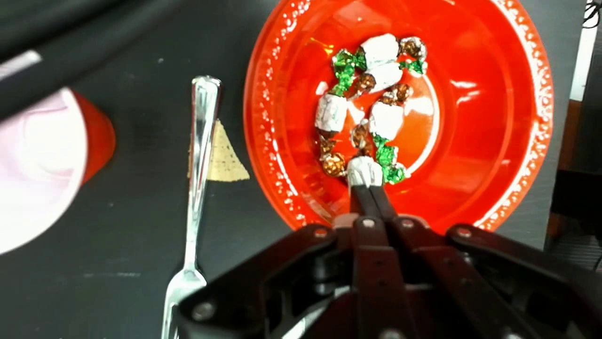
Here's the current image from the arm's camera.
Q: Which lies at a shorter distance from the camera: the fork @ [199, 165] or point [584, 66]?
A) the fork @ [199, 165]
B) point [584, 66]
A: A) the fork @ [199, 165]
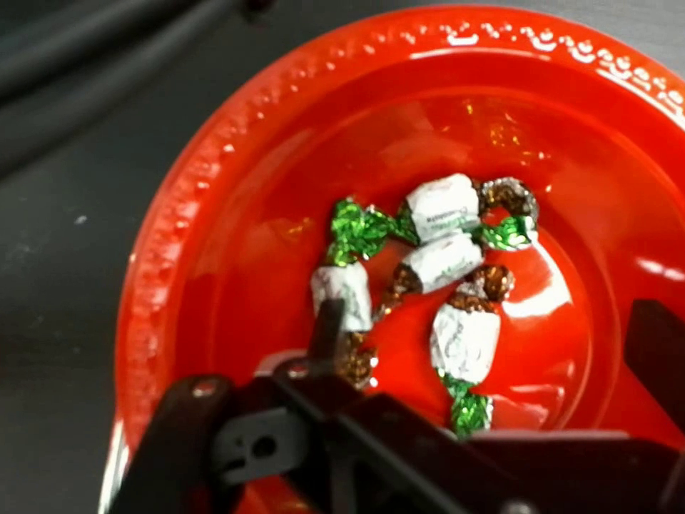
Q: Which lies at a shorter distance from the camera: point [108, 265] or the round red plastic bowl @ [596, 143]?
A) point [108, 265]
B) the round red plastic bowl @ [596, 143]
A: B) the round red plastic bowl @ [596, 143]
